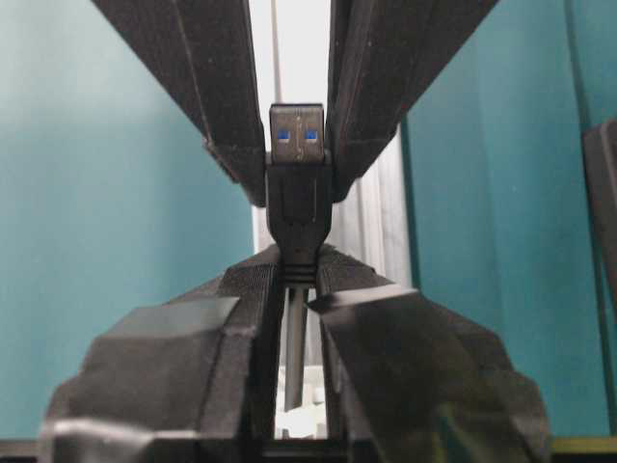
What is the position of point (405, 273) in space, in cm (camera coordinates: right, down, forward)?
(3.9, 1.3, 24.2)

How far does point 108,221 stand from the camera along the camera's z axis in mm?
264

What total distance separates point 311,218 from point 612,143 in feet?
0.57

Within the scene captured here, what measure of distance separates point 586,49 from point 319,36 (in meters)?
0.12

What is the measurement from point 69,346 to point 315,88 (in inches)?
5.81

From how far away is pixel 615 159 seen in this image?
262mm

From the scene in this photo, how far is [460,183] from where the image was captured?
27.2cm

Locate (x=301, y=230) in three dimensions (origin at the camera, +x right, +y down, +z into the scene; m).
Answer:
(-0.001, -0.003, 0.150)

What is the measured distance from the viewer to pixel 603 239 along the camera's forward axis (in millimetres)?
268

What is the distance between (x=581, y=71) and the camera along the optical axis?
282 mm

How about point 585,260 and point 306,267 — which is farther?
point 585,260

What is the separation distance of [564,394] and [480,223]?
0.08m

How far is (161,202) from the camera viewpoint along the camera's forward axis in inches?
10.48

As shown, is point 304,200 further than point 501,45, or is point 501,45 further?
point 501,45

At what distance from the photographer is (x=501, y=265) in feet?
0.88

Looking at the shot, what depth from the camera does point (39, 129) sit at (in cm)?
26.8

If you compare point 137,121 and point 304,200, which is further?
point 137,121

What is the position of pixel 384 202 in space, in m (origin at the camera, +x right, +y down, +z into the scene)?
(0.031, -0.015, 0.246)

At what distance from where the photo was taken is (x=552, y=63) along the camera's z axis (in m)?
0.28

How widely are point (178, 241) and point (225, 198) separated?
2.7 cm
